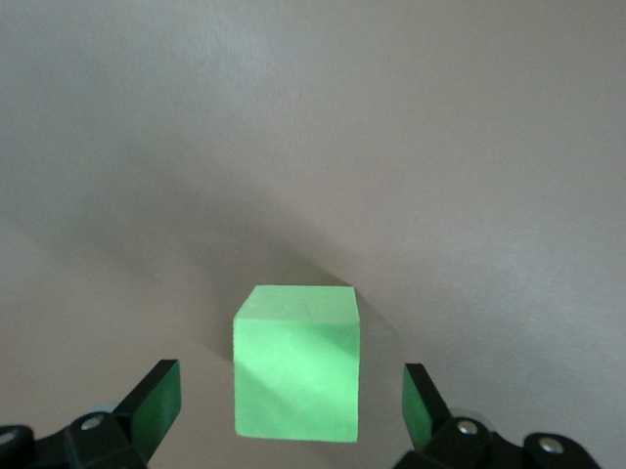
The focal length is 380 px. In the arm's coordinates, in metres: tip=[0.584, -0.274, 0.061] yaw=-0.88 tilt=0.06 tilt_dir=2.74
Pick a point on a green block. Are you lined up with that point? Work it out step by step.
Green block: at (296, 363)
Spot straight below the gripper: (293, 374)
Offset right in the image: about 0.002 m
Offset up in the image: about 0.005 m
Image right, in the arm's axes = (cos(yaw), sin(yaw)) = (cos(-0.88), sin(-0.88)) = (0.637, -0.771)
Image up, in the arm's axes = (-sin(yaw), cos(yaw)) = (0.771, 0.637)
Move = offset right * image right + offset up * image up = 0.002 * (0.637, -0.771) + 0.005 * (0.771, 0.637) = (0.005, 0.002) m
Goal = tip + move = (0.584, -0.274) + (0.005, 0.002) = (0.589, -0.272) m
Length of the move = sqrt(0.005^2 + 0.002^2) = 0.005 m
Lined up (within 0.02 m)? 0.005 < 0.02, so yes
